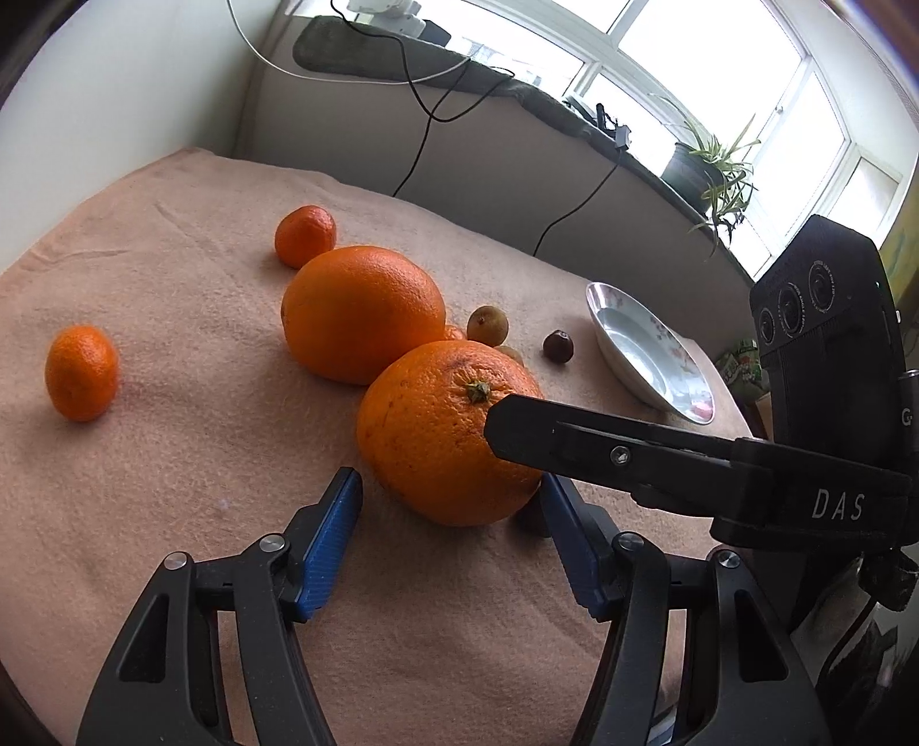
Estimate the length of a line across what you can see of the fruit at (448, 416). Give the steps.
Physical size ≈ 6.3 cm
Edge pixels: (446, 524), (451, 340)
Apparent size = √((451 − 446)² + (524 − 340)²) = 184 px
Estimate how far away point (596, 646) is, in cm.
11.6
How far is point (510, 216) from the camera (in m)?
0.49
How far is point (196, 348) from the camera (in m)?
0.13
